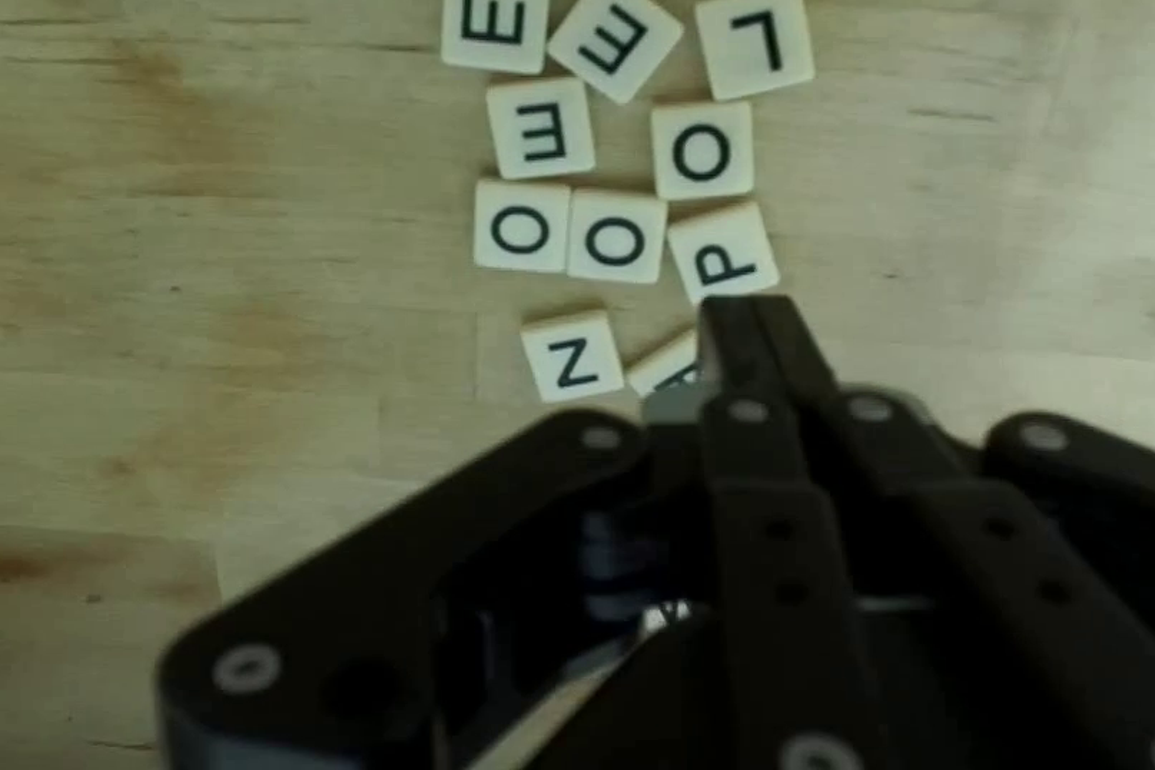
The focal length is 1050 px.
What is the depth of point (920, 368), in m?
0.22
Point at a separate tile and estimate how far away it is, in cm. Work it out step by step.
Position in the image: (617, 35)
Opposite edges: (573, 7), (655, 68)
Apparent span = √((655 − 573)² + (68 − 7)²) = 102 px
Physical span ≈ 1.8 cm
Distance = focal length × physical span / apparent span = 1050 × 1.8 / 102 = 18.5 cm
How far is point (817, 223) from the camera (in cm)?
20.9
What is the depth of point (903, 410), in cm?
12.8
